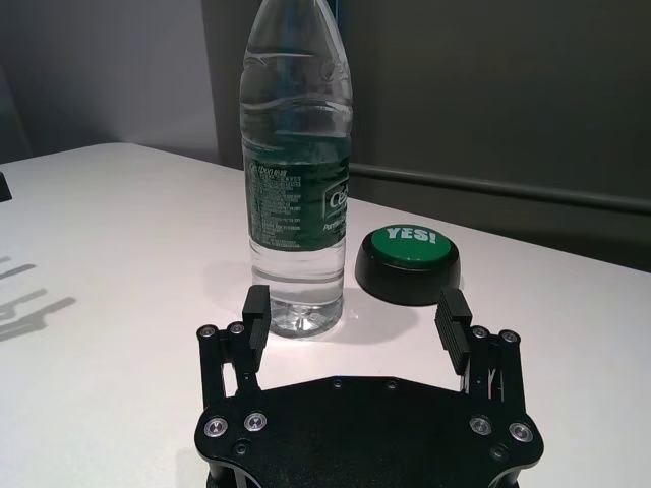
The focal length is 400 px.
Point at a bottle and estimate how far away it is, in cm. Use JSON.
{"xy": [295, 85], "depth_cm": 18.8}
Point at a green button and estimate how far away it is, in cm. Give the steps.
Location: (410, 246)
Endpoints: (371, 240), (448, 252)
Apparent span = sqrt((448 - 371)^2 + (252 - 240)^2) = 78 px
Actual span ≈ 6.2 cm
Depth = focal length * actual span / apparent span = 400 * 6.2 / 78 = 31.8 cm
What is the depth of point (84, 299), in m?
0.316
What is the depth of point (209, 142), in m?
0.647
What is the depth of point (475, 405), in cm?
10.6
